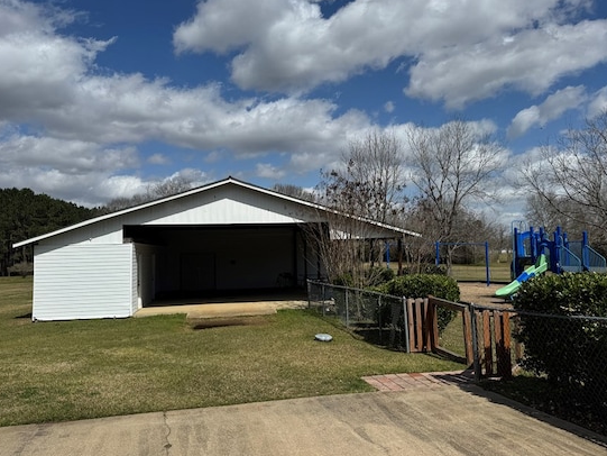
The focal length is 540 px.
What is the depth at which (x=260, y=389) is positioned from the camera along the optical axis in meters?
7.14

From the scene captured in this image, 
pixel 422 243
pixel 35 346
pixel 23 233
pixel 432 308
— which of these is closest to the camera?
pixel 432 308

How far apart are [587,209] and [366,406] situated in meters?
27.6

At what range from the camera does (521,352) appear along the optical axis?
833 centimetres

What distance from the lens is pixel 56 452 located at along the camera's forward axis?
494 cm

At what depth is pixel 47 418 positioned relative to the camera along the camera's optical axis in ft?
20.0

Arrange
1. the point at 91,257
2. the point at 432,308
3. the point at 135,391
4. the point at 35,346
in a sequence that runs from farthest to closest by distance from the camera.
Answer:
1. the point at 91,257
2. the point at 35,346
3. the point at 432,308
4. the point at 135,391

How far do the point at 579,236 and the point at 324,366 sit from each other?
34174mm

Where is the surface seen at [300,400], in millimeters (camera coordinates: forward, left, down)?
(6509, 38, 2049)

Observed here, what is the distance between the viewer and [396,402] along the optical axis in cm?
624

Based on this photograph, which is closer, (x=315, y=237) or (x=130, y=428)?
(x=130, y=428)

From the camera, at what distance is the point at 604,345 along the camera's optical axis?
16.8 feet

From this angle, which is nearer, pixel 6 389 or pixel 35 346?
pixel 6 389

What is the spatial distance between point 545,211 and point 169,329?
36833 millimetres

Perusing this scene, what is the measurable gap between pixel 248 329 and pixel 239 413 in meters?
7.57

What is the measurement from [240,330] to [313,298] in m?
5.36

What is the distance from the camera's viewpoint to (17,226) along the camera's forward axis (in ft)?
196

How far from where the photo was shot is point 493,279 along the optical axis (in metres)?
34.1

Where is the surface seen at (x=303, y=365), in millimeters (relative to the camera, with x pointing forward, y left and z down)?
(8650, -3, 2177)

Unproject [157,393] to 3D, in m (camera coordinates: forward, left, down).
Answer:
(7.12, 1.89, 2.14)

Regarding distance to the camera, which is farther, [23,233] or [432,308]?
[23,233]

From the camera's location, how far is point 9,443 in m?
5.26

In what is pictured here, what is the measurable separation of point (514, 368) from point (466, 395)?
5.71 ft
